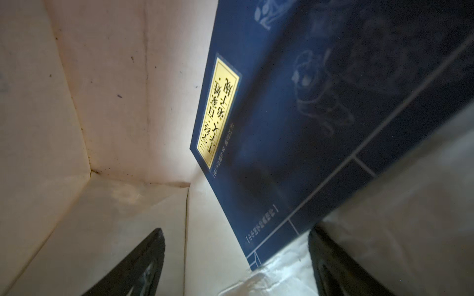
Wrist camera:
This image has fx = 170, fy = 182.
Input: Camera frame question: should the TCP go up or down to point at the yellow label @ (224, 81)? Tell me briefly.
Output: Needs to go up.
Input: What depth would a depth sensor at the camera report for the yellow label? Answer in a sentence.
Output: I'd estimate 4.3 in.
Input: Give me the side offset to the yellow label, measured from the fingertips. Tell me briefly.
Output: Just about 0.3 in to the left.
